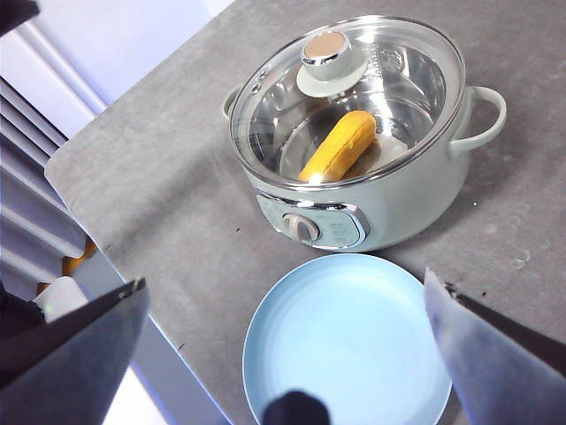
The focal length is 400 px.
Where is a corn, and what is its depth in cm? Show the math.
Pixel: (352, 135)
Opposite edges: (325, 138), (353, 163)
Span in the image = sqrt((353 - 325)**2 + (163 - 138)**2) = 38 px
Real span ~ 4.2 cm
Distance from the camera = focal length * real span / span in the image = 400 * 4.2 / 38 = 44.2 cm
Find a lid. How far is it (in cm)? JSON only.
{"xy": [393, 68], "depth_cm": 45.6}
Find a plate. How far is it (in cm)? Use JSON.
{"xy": [340, 334], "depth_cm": 9.2}
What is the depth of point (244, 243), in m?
0.516
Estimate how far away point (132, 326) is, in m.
0.097
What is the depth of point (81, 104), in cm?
143.7
